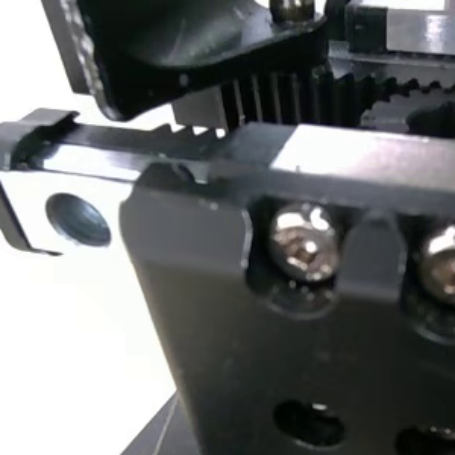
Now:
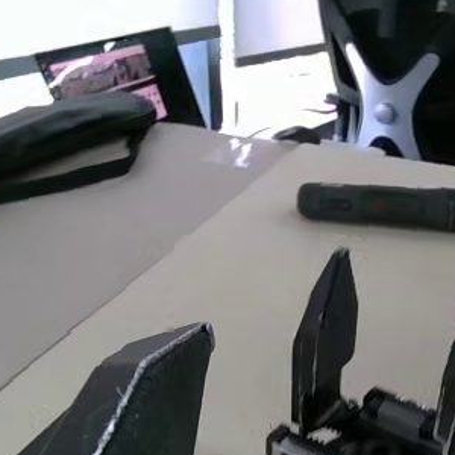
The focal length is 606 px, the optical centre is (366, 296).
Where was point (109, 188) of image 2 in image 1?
out of view
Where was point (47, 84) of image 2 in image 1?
out of view
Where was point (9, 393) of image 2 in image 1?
out of view
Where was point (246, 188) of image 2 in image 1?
out of view
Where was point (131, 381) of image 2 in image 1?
on the gripper
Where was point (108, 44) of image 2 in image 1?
out of view
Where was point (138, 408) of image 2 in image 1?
on the gripper
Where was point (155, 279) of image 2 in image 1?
out of view
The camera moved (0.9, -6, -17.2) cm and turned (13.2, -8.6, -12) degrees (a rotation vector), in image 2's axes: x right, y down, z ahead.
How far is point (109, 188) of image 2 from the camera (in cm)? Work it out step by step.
Match in image 1: out of view, so can't triangulate
Estimated depth: about 60.9 cm
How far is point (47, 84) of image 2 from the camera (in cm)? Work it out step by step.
Match in image 1: out of view, so can't triangulate
Estimated depth: about 91.9 cm
